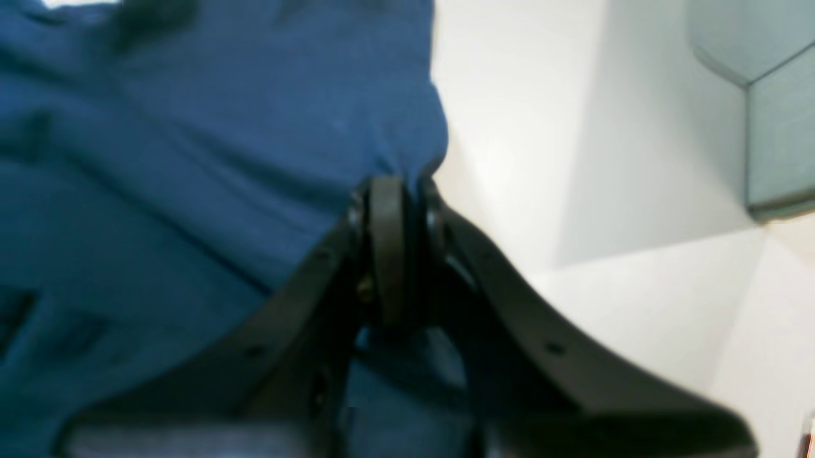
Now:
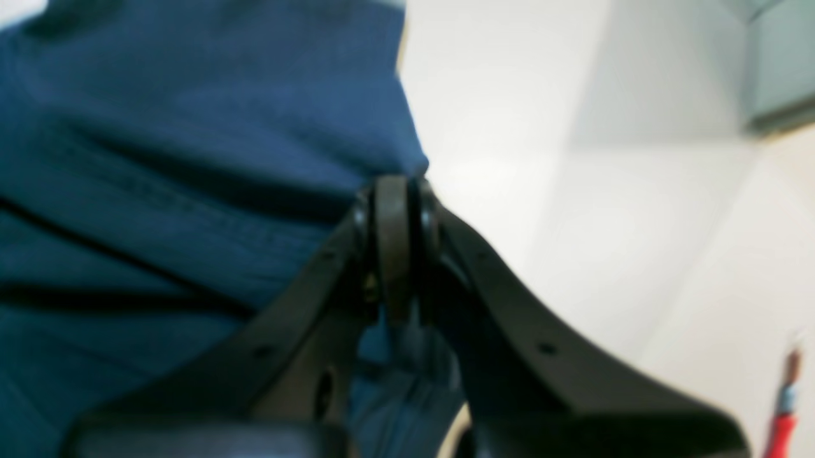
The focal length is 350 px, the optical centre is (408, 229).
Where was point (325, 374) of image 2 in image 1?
on the gripper
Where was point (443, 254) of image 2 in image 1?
on the gripper
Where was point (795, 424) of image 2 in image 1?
out of view
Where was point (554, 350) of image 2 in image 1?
on the gripper
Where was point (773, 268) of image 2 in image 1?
[792, 366]
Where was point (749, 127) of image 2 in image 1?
[746, 213]
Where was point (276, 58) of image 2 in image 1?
[226, 231]
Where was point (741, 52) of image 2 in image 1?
[725, 134]
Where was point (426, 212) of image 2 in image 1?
on the gripper
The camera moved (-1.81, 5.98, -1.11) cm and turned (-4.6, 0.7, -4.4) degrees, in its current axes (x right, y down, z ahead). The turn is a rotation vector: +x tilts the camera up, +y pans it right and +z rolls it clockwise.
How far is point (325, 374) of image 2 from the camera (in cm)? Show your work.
Match in image 1: it moves with the camera, so can't triangulate
Depth by eye ≈ 7.3 cm
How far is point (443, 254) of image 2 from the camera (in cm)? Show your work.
Match in image 1: it moves with the camera, so can't triangulate
Depth by eye ≈ 9.1 cm
